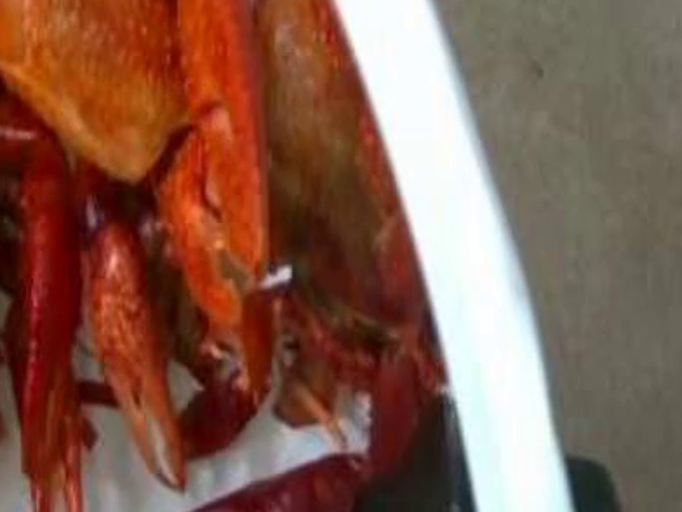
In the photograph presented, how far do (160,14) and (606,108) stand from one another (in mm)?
614

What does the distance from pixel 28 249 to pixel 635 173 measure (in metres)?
0.62

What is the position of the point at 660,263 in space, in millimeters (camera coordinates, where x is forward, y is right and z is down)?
(712, 272, 5)

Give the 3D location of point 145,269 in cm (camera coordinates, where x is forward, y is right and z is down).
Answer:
(16.7, -3.7, 0.2)

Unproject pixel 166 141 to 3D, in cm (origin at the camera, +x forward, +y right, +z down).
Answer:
(15.8, -3.1, -1.5)

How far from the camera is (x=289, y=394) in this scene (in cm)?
17.0

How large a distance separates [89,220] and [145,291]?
14 mm

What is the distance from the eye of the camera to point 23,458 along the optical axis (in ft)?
0.58

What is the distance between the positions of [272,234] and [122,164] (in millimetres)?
28

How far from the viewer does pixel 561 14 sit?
721mm

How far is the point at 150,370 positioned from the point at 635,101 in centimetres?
61.4

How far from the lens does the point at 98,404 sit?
0.18 metres

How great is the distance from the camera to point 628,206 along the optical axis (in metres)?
0.71

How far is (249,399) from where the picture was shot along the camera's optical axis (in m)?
0.17

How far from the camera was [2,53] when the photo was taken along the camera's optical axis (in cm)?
15.1

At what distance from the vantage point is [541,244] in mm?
741

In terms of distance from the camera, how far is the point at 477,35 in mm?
748
